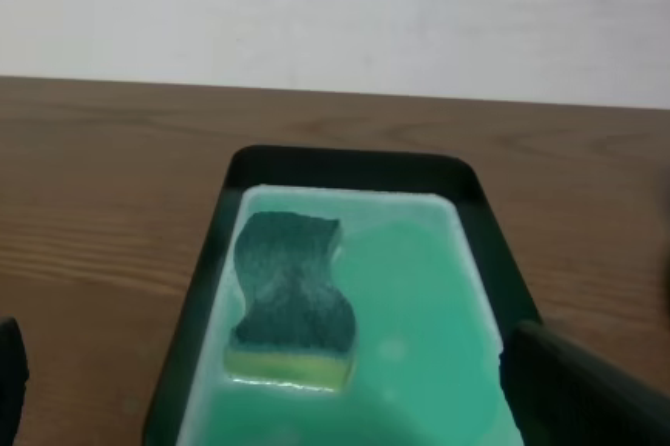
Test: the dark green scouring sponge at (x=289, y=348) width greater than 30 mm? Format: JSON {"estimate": true}
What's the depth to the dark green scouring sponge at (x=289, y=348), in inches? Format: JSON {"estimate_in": 11.2}
